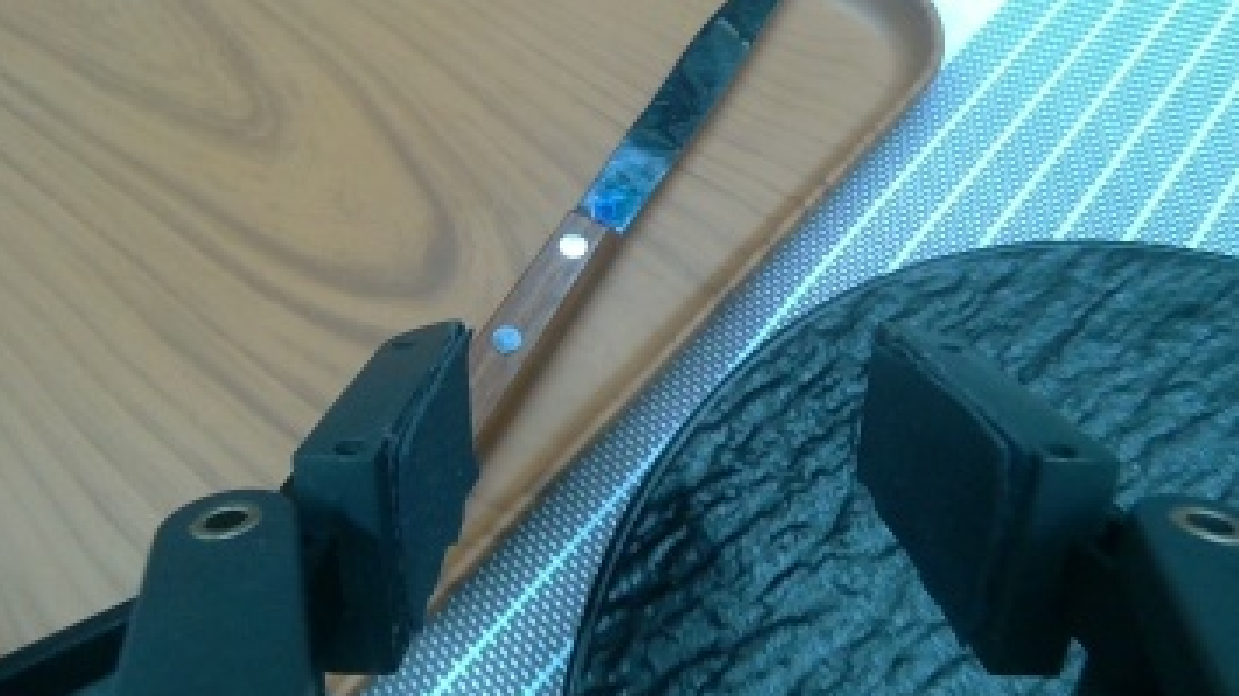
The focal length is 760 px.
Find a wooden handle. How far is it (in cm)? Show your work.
Position in the image: (512, 341)
Opposite edges: (501, 305), (552, 342)
Span in pixels = √((552 − 501)² + (342 − 305)²) = 63 px
True span ≈ 1.4 cm
Distance = focal length × true span / span in pixels = 760 × 1.4 / 63 = 16.9 cm
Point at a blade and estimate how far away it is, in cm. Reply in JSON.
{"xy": [642, 159], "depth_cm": 18.4}
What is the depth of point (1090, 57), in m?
0.210
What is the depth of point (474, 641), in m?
0.142
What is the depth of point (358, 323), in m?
0.171
